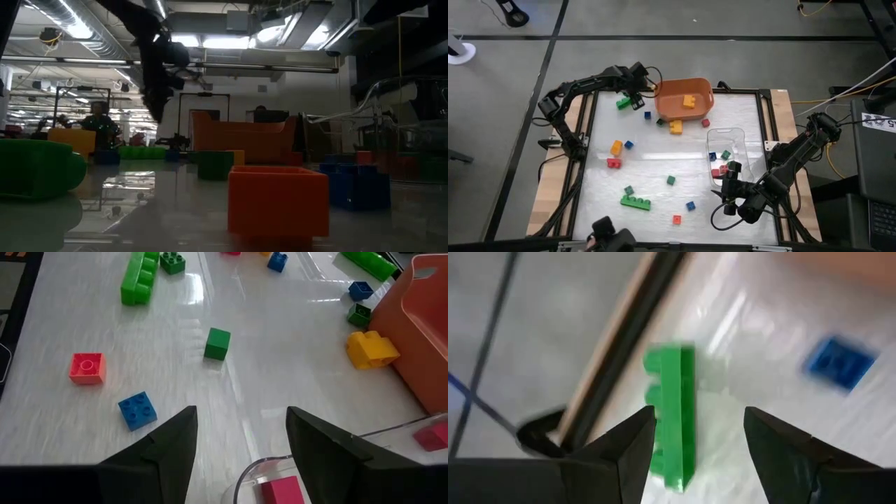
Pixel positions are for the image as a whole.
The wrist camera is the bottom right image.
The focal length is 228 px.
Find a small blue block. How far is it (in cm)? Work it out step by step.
Location: (838, 362)
Opposite edges: (828, 383), (848, 342)
Size in the image = sqrt((848 - 828)^2 + (383 - 342)^2) = 46 px
Actual size ≈ 3.2 cm
Depth = focal length * actual size / size in the image = 228 * 3.2 / 46 = 15.9 cm
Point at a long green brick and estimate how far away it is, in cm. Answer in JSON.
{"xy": [675, 416], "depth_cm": 19.9}
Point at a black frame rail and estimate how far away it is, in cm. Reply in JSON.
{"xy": [616, 350], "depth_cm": 22.8}
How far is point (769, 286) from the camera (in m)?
0.19
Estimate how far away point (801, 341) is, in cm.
18.5
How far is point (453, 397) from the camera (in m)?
1.23
